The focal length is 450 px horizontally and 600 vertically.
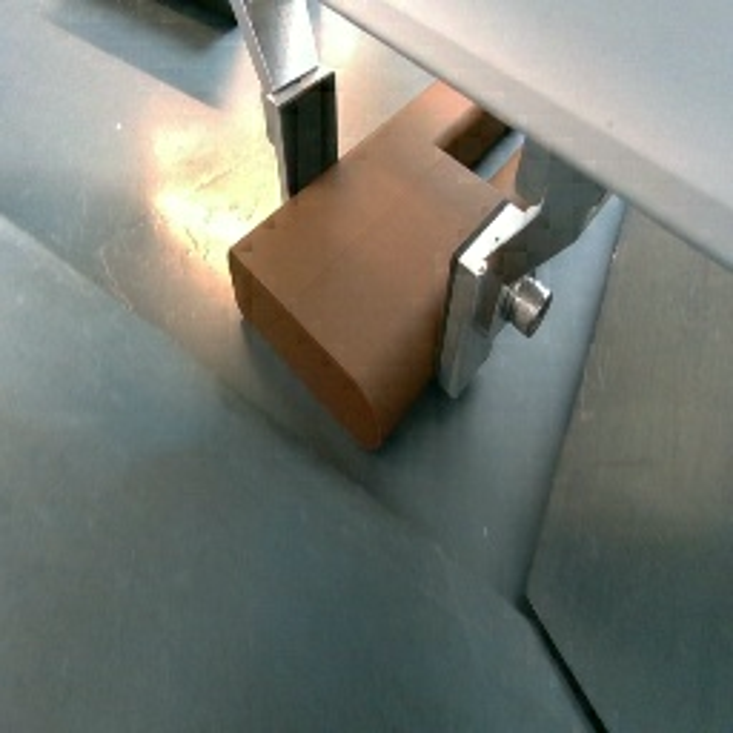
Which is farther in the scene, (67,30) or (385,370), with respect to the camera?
(67,30)

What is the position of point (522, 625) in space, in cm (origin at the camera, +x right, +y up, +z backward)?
(3.6, -4.3, -9.8)

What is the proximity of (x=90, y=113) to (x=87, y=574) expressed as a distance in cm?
19.6

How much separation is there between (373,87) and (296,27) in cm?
8.8

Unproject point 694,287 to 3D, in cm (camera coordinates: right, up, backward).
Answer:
(9.5, 1.7, -12.5)

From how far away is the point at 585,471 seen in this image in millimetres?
114

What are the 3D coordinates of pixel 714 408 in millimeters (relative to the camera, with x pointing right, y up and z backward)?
(81, -7, -100)

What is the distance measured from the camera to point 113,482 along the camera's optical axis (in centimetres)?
7.7

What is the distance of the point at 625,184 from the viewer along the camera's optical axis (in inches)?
2.58

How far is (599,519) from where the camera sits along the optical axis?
0.340ft

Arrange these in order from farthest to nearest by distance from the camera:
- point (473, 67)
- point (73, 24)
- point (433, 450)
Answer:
point (73, 24), point (433, 450), point (473, 67)

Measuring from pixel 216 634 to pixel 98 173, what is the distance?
17.3 cm

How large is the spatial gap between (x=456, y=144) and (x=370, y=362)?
0.091 metres

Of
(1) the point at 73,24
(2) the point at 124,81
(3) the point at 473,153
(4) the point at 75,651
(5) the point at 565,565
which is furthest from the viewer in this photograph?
(1) the point at 73,24

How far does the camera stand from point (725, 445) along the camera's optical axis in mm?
94

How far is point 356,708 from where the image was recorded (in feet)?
0.209

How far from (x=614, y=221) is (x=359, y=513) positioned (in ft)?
0.482

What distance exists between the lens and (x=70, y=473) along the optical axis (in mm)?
75

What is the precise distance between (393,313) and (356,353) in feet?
0.050

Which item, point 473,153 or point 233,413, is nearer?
point 233,413

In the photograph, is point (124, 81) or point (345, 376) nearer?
point (345, 376)

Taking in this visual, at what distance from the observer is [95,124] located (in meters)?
0.198

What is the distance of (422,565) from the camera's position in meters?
0.100
